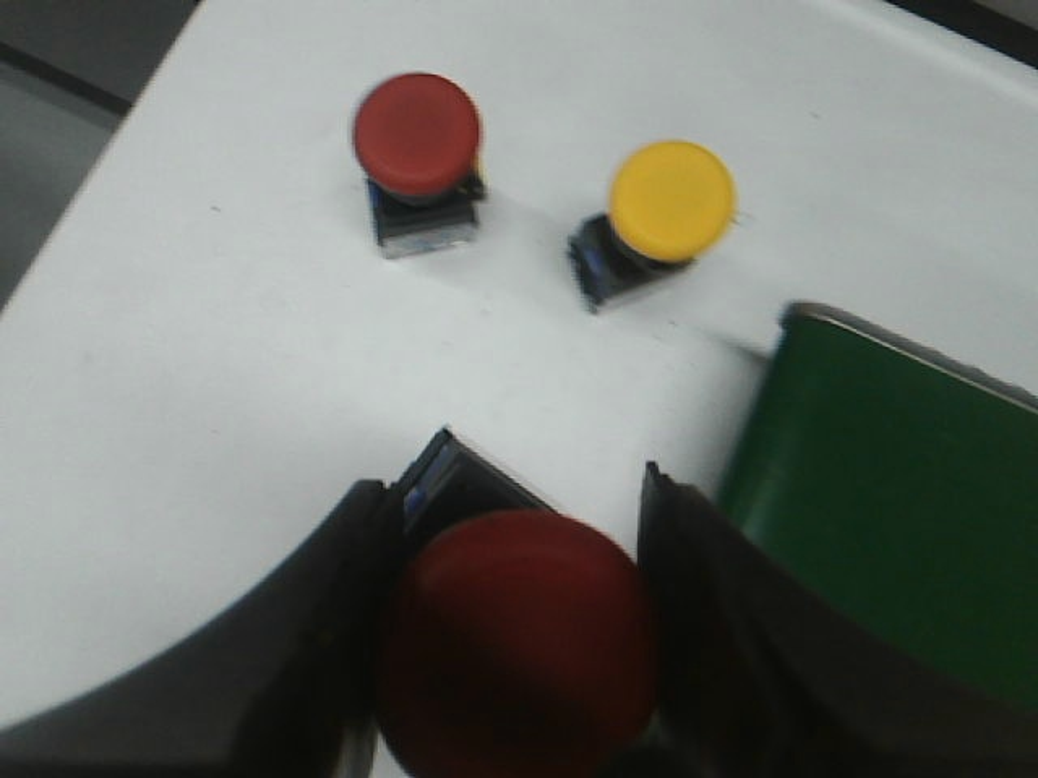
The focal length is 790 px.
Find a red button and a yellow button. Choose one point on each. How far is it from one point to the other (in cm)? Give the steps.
Red button: at (416, 125), depth ≈ 23.3 cm
Yellow button: at (672, 198), depth ≈ 23.5 cm
Difference in the image plane ≈ 7.8 cm
Depth difference = 23.5 - 23.3 = 0.2 cm
Distance = sqrt(difference in the image plane^2 + depth difference^2) = sqrt(7.8^2 + 0.2^2) = 7.8 cm
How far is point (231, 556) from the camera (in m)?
0.277
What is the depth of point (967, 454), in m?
0.232
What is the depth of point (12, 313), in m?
0.287
